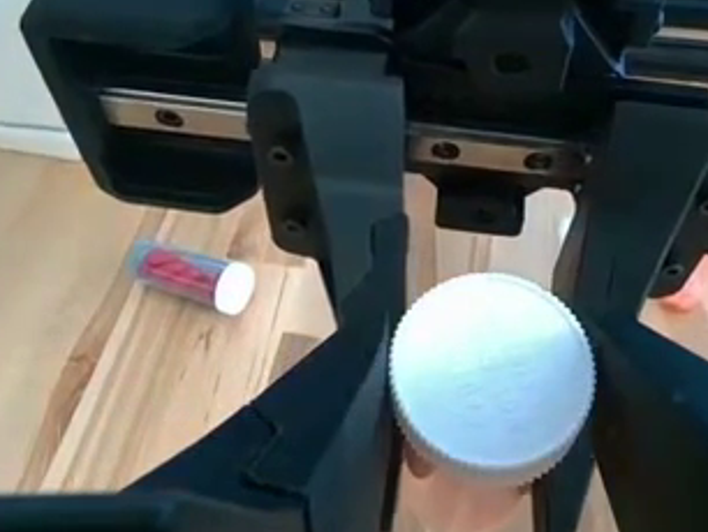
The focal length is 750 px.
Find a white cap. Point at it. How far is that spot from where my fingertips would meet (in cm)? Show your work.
Where the fingertips would meet: pixel (500, 337), depth ≈ 10.9 cm
White cap: pixel (491, 350), depth ≈ 9.8 cm
Ahead = object depth − fingertip depth = 9.8 − 10.9 = -1.1 cm
Right of the fingertips ≈ -0.2 cm
Down from the fingertips ≈ 0.0 cm
Distance = √(ahead² + right² + down²) = √((-1.1)² + (-0.2)² + 0.0²) = 1.1 cm
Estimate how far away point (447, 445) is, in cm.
9.1
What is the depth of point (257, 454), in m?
0.064
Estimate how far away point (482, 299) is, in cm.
10.2
